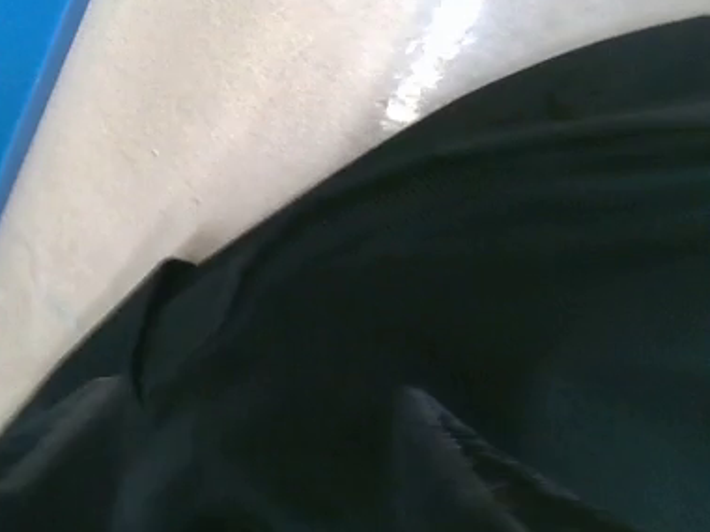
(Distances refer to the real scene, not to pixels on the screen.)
- Distance between pixel <129, 126> and pixel <682, 273> please
Round it.
- 7 in
- Next: pixel <118, 241> or pixel <682, 273>, which is closer to the camera?
- Pixel <682, 273>
- Q: distance between pixel <542, 294> and pixel <271, 23>? Round it.
- 5 in
- Between pixel <542, 294> and pixel <187, 159>, which is nearer the lens?
- Pixel <542, 294>
- Pixel <187, 159> and pixel <339, 120>: distance? Round it.
- 2 in
- Is pixel <271, 23> at less than 6 in from the camera? Write 1 for yes and 0 for no.
- 0
- how far away is pixel <129, 126> from the camera in this shot
Round it.
- 10 in
